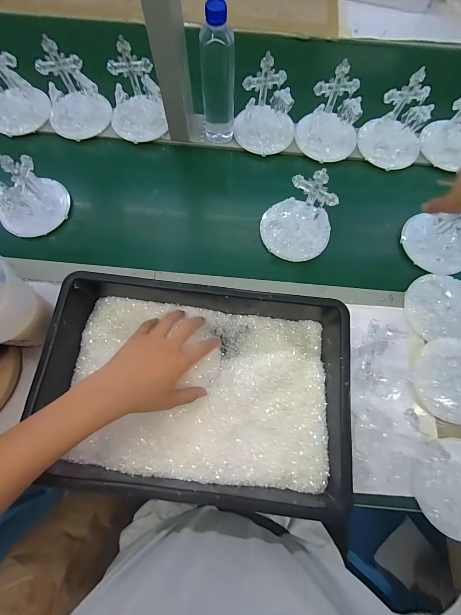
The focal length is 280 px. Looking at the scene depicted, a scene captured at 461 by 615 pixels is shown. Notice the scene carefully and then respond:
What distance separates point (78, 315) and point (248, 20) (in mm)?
921

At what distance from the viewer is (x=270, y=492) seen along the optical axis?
37.0 centimetres

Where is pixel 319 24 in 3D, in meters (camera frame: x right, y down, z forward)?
(0.238, -0.757, 0.755)

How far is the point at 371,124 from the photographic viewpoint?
0.591 m

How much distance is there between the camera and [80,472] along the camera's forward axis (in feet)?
1.235

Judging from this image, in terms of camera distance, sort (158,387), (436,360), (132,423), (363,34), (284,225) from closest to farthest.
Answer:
(158,387), (132,423), (436,360), (284,225), (363,34)

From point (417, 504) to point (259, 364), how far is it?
0.980 feet

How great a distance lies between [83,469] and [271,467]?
253 mm

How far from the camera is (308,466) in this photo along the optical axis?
0.378 meters

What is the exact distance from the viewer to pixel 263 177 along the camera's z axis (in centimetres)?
70.5

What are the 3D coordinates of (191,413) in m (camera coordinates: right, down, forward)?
(-0.056, 0.152, 0.405)

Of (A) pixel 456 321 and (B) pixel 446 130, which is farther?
(B) pixel 446 130

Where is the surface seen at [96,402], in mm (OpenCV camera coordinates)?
(-151, 107, 317)

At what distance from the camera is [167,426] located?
1.291 feet

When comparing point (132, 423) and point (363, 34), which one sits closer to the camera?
point (132, 423)

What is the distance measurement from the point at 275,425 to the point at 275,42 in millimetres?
896

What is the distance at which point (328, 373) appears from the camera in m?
0.424

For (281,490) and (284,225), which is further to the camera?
(284,225)

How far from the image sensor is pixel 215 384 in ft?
1.437

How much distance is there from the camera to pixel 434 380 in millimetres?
443

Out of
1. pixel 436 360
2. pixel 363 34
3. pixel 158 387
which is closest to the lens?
pixel 158 387

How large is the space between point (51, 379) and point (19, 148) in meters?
0.569

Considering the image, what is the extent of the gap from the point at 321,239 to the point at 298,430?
0.338 m
